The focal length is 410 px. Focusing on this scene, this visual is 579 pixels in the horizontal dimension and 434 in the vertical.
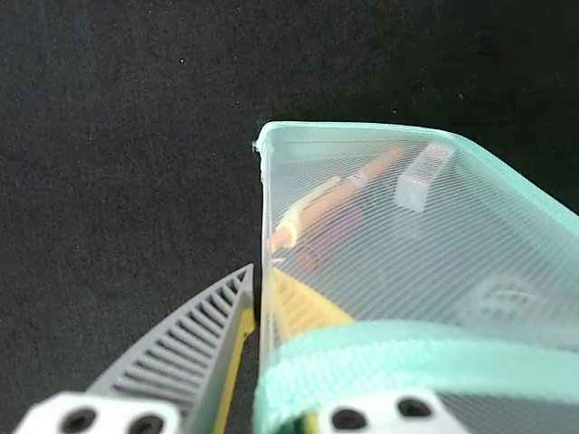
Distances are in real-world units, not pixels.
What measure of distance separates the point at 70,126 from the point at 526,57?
10.86 inches

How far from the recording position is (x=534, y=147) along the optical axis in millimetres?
251

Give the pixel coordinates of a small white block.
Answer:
(423, 175)

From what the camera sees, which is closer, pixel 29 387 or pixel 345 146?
pixel 345 146

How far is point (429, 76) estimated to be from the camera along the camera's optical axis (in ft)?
0.804

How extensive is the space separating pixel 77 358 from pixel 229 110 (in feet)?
0.629

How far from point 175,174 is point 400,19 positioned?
16.2cm

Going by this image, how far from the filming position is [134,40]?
0.798 ft

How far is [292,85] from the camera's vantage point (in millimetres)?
246

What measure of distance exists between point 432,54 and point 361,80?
0.044 meters

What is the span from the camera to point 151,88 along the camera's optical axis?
9.74 inches

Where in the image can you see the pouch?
(406, 263)

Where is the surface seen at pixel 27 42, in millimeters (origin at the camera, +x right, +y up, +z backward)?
(-149, 100, -244)

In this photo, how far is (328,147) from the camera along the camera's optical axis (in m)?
0.228

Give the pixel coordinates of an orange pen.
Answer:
(336,194)

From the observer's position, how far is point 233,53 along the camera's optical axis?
24.4 cm

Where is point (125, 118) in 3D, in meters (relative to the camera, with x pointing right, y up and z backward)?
(-0.093, 0.057, -0.250)

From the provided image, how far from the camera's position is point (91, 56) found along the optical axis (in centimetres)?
24.5
